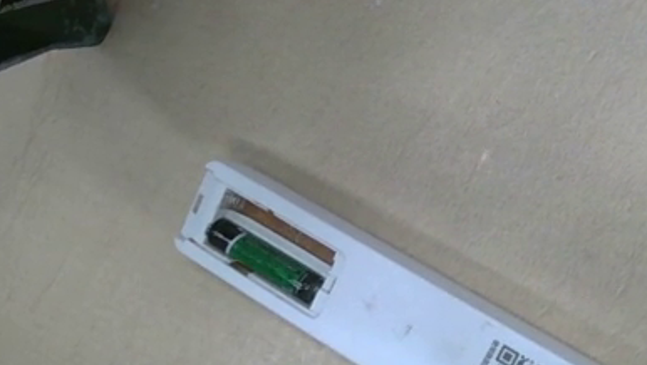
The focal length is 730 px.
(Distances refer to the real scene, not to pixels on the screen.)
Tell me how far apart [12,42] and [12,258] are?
4.13 inches

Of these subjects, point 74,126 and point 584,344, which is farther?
point 74,126

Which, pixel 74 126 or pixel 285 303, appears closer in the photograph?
pixel 285 303

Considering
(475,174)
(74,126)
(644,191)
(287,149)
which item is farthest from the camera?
(74,126)

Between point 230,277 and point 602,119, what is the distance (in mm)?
129

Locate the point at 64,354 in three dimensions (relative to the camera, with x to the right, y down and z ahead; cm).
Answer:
(-10.6, 7.1, 30.4)

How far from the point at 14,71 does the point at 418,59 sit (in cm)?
17.9

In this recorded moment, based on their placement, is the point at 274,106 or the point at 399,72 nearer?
the point at 399,72

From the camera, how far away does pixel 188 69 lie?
0.283m

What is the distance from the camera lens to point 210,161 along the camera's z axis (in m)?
0.277

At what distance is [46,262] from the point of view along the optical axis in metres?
0.310

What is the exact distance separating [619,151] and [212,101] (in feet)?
0.479

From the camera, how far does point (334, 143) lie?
0.834ft

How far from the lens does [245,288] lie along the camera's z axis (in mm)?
242

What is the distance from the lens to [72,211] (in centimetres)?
30.5

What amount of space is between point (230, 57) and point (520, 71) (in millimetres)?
107

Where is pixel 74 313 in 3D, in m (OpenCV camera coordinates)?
(-0.101, 0.054, 0.303)

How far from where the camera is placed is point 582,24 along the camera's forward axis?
0.719ft

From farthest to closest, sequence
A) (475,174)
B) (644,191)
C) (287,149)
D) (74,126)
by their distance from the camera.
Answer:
(74,126)
(287,149)
(475,174)
(644,191)

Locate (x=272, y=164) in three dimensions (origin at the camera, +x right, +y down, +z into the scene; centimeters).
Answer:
(-1.8, -0.6, 26.5)

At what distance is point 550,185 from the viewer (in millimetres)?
221

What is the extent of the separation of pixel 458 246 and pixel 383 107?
0.053 metres

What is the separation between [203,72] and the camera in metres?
0.280
